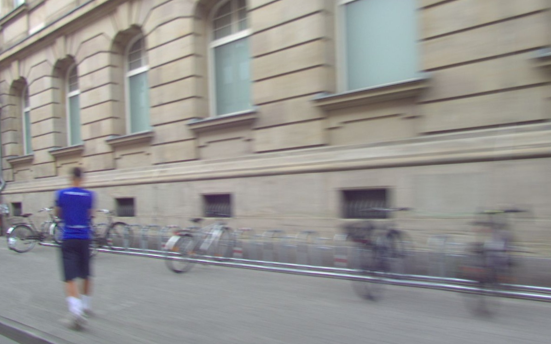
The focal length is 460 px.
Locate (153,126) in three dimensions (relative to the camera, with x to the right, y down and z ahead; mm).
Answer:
(-3038, -1079, 11233)

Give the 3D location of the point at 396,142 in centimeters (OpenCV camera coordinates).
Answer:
(187, -43, 737)

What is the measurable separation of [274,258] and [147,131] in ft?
18.3

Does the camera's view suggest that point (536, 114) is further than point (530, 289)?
Yes

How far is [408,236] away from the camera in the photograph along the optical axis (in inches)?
267

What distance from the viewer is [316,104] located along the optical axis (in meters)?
8.18

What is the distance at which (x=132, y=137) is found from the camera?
11468mm

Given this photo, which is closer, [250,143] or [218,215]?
[218,215]

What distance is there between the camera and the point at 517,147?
623cm

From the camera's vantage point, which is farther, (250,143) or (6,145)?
(6,145)

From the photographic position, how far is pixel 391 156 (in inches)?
286

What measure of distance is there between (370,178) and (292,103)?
2211mm

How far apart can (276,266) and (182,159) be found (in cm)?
380

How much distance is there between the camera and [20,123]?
16739 mm

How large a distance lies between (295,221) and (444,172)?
2.68 meters

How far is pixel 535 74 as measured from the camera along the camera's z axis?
6.31 m

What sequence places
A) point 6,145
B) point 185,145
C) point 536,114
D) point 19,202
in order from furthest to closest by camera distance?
point 6,145 → point 19,202 → point 185,145 → point 536,114

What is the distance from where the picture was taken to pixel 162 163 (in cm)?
1099

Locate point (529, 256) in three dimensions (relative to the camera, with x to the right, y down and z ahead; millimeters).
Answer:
(2696, 885, 5056)

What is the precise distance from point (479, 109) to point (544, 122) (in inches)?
32.1

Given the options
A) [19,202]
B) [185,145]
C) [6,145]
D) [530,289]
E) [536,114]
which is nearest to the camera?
[530,289]

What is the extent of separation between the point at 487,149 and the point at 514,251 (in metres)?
1.51

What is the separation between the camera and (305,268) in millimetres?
7720
